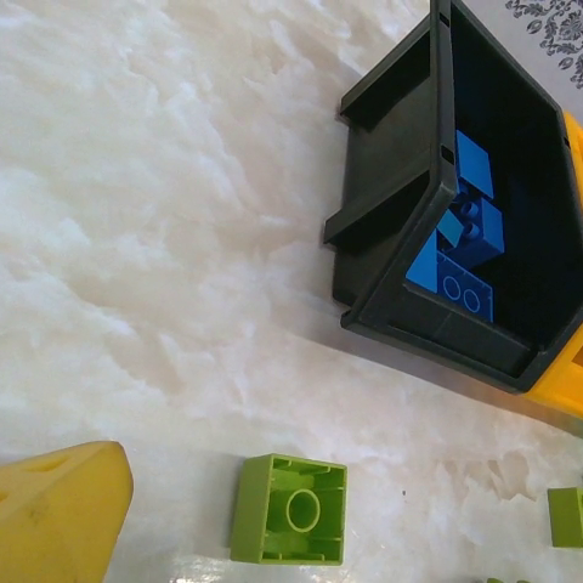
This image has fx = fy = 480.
Suppose another picture is butted against this photo's left edge. Is the black container at (x=396, y=196) nearer that shared border than the opposite edge?
=> No
After the wrist spins the camera 180 degrees about its viewing axis, where does the black container at (x=396, y=196) appear, right or left?
=> Left
